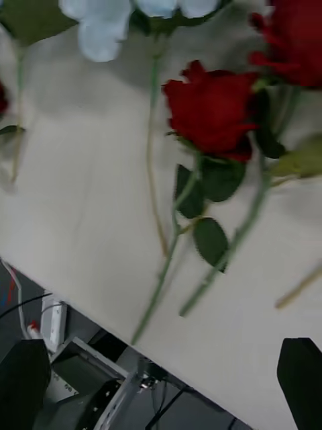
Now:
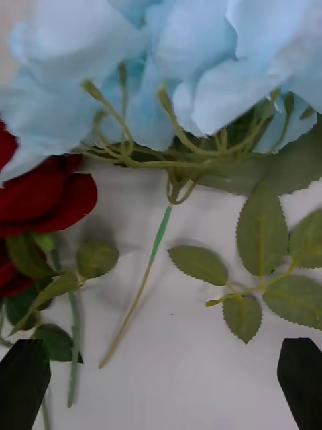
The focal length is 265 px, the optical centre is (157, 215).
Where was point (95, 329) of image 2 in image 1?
[262, 236]
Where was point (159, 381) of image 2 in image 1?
[308, 312]
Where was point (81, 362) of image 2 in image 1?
[222, 270]
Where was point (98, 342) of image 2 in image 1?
[257, 251]
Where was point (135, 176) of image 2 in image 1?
out of view
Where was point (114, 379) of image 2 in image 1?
[251, 298]
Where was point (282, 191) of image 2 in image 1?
out of view
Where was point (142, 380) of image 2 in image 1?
[286, 307]
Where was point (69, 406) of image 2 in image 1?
[177, 316]
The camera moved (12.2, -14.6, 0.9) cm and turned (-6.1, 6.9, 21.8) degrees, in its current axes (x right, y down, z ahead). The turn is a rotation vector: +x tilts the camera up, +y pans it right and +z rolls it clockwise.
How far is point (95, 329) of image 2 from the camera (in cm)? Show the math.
In image 1: (262, 236)
Lens distortion: small
With the camera's turn undone = (262, 236) rotated by (6.1, -6.9, -21.8) degrees = (223, 175)
Shift in y = 175 − 329 = -154 px
Pixels from centre = 175 − 215 = -40 px
Depth = (focal length × move down − pixels from centre × move ahead) ÷ shift = (265 × (-14.6) − (-40) × 0.9) ÷ (-154) = (-3869 − (-36)) ÷ (-154) = -3833 ÷ (-154) = 24.9 cm
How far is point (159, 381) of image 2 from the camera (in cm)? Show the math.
In image 1: (308, 312)
Lens distortion: small
With the camera's turn undone = (308, 312) rotated by (6.1, -6.9, -21.8) degrees = (284, 225)
Shift in y = 225 − 381 = -156 px
Pixels from centre = 225 − 215 = 10 px
Depth = (focal length × move down − pixels from centre × move ahead) ÷ shift = (265 × (-14.6) − 10 × 0.9) ÷ (-156) = (-3869 − 9) ÷ (-156) = -3878 ÷ (-156) = 24.9 cm
